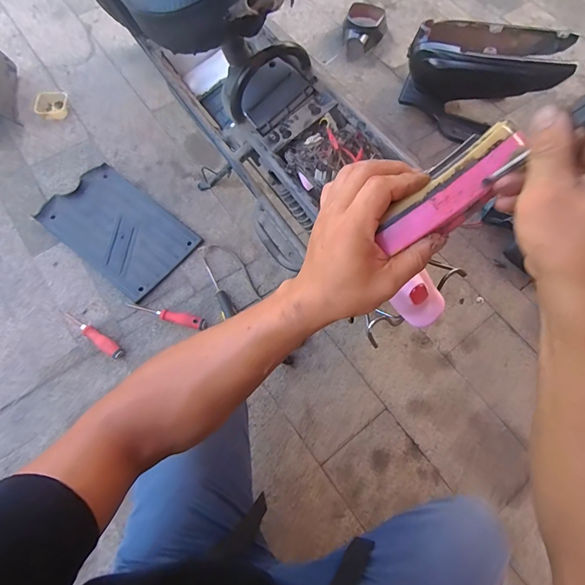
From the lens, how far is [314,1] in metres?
1.373

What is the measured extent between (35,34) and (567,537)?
1.793 metres

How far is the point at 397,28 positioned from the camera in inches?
51.79

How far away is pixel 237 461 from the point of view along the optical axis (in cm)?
58.7

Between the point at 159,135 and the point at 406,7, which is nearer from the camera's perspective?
the point at 159,135

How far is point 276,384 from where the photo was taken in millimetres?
891

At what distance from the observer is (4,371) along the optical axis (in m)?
0.892

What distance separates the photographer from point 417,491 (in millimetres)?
808

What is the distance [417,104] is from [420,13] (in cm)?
49.4

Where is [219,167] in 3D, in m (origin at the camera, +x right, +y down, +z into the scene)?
(-0.216, -0.371, 1.104)

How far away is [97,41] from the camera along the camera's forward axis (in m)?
1.294

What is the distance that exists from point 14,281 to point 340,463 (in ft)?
2.967

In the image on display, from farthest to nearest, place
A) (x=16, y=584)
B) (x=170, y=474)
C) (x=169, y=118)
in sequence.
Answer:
(x=169, y=118)
(x=170, y=474)
(x=16, y=584)

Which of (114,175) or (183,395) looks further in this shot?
(114,175)

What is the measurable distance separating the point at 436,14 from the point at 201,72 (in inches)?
39.16

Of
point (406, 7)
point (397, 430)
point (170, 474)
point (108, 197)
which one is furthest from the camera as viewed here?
point (406, 7)

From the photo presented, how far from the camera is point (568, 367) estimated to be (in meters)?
0.229

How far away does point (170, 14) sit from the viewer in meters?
0.419

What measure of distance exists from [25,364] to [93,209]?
418 mm

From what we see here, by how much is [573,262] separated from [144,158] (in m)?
1.159

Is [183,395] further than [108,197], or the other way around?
[108,197]

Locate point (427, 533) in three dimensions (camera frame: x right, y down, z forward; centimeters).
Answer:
(19.4, 34.5, 54.3)

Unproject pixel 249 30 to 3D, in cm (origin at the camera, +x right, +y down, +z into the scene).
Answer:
(-5.4, -33.4, 46.2)
